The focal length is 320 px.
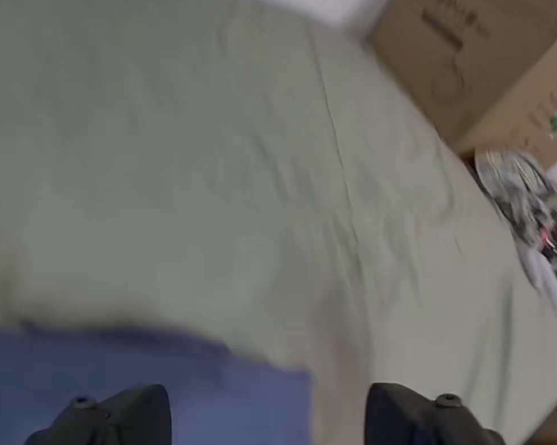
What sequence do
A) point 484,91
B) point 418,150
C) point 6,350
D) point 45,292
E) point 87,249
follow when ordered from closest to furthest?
point 6,350 < point 45,292 < point 87,249 < point 418,150 < point 484,91

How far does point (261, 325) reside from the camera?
234 mm

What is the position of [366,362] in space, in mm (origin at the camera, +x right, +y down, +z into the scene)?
(78, 122, 257)

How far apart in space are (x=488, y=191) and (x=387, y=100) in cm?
31.5

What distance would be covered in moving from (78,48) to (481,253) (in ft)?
2.182

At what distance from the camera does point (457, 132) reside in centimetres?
70.5

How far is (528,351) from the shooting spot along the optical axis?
400 millimetres

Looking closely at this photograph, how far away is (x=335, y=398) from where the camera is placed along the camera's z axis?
0.739ft

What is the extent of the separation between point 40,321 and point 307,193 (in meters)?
0.271

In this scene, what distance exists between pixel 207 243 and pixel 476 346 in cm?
35.1

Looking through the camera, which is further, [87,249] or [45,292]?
[87,249]

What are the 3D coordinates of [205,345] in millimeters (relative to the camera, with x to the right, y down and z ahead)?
(-50, 85, 206)

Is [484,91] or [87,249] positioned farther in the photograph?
[484,91]

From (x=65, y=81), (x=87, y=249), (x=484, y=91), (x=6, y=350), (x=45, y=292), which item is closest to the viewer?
(x=6, y=350)

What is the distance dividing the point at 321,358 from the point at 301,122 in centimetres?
29.5

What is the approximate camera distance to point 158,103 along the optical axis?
0.311 meters

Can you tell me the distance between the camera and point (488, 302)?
0.411 meters

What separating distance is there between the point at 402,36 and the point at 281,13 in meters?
0.441

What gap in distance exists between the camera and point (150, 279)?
0.701 ft

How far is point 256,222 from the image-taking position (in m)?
0.286

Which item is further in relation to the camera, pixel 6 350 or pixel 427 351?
pixel 427 351

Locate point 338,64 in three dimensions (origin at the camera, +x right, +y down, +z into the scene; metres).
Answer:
(0.126, -0.334, 0.622)

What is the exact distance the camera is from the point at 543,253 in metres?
0.655
